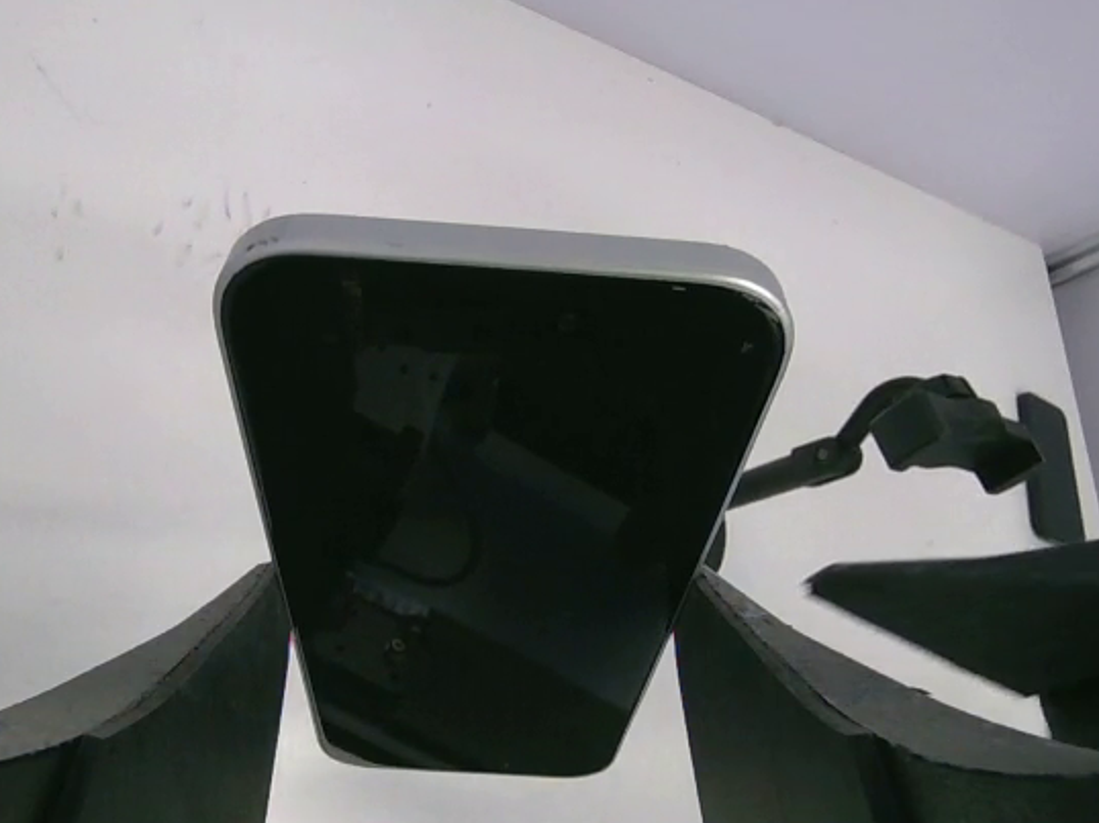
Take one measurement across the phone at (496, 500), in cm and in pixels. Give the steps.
Actual size: about 7.0 cm
Edge pixels: (254, 483), (719, 517)
Size in pixels = sqrt((719 - 254)^2 + (517 - 483)^2) = 466 px
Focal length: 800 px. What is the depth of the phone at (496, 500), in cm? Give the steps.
Depth = focal length * actual size / size in pixels = 800 * 7.0 / 466 = 12.0 cm
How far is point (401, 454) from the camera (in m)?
0.115
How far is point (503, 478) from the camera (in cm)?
11.8
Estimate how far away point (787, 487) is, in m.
0.386
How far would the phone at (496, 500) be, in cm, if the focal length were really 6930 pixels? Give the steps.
Depth = focal length * actual size / size in pixels = 6930 * 7.0 / 466 = 104.1 cm
